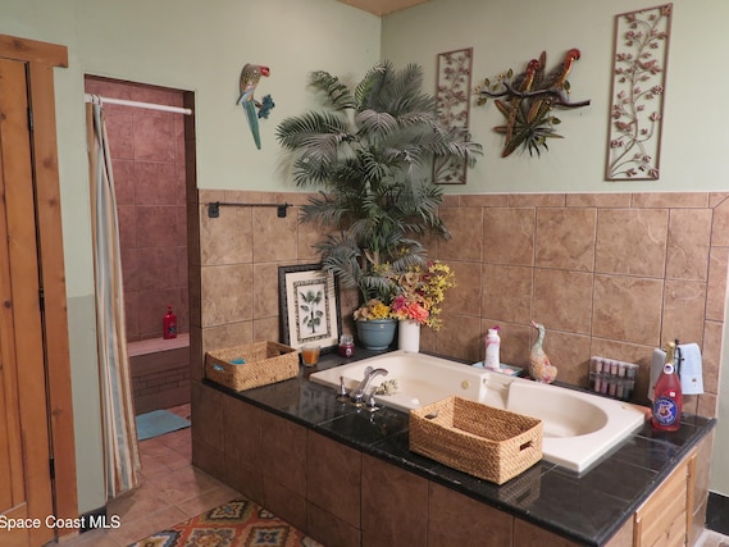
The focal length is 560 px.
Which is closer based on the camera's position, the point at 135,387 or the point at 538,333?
the point at 538,333

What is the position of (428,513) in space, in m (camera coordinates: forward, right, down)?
(1.90, 0.22, 0.81)

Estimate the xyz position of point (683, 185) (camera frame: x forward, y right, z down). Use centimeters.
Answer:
(243, 137, -38)

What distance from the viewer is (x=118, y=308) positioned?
2.51 metres

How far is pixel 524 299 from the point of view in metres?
2.96

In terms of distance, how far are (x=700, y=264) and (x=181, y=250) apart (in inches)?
140

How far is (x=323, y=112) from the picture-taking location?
3.24m

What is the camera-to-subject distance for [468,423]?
2.25 metres

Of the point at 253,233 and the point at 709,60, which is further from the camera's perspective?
the point at 253,233

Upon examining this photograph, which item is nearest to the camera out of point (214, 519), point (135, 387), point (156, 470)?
point (214, 519)

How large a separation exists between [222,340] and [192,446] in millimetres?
626

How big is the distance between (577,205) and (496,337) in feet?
2.55

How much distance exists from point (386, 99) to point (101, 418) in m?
2.24

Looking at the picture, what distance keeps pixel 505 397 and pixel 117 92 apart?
339cm

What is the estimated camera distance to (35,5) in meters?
2.07

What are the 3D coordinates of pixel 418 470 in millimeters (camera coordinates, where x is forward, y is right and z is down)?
(1909, 183, 673)

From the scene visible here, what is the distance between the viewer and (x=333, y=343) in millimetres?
3349

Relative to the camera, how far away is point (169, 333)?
4.22m

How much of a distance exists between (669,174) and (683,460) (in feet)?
3.91

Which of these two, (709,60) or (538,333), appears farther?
(538,333)

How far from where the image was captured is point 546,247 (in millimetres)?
2848

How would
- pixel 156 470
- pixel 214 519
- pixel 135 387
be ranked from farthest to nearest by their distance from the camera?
pixel 135 387
pixel 156 470
pixel 214 519

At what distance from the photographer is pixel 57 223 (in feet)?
7.20
